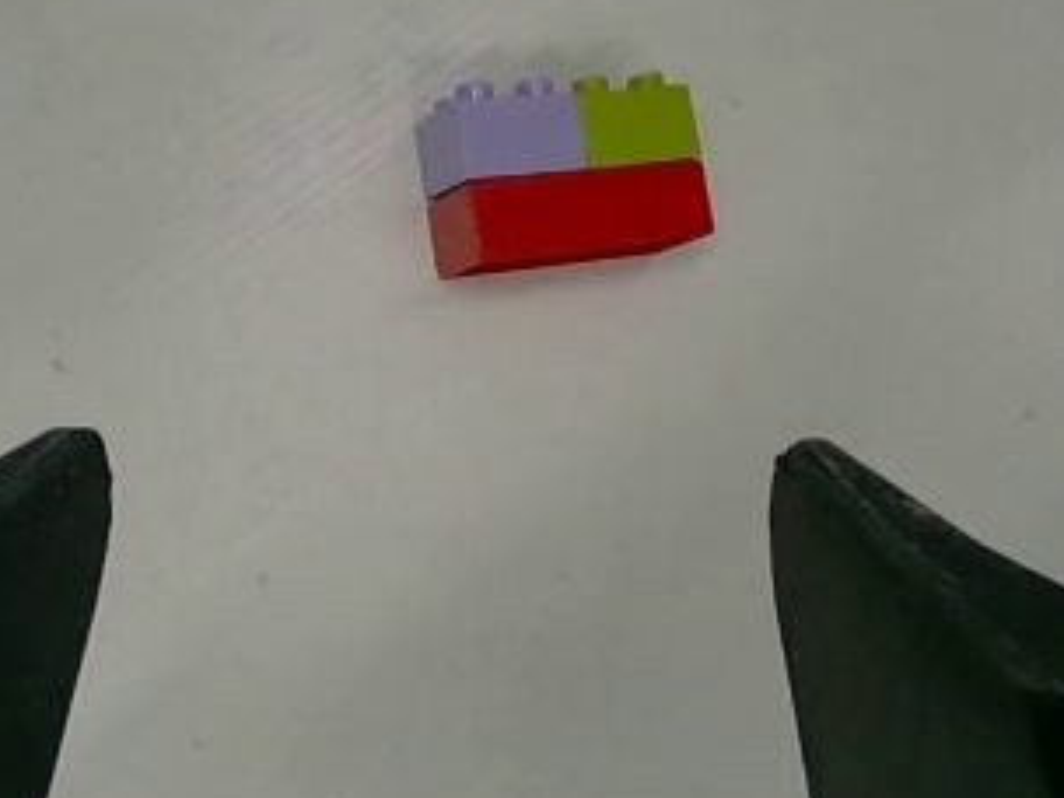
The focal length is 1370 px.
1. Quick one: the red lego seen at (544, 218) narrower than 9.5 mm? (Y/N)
N
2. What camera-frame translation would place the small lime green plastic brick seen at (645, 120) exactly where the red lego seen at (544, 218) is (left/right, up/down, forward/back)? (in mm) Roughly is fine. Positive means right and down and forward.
-25, 25, -12
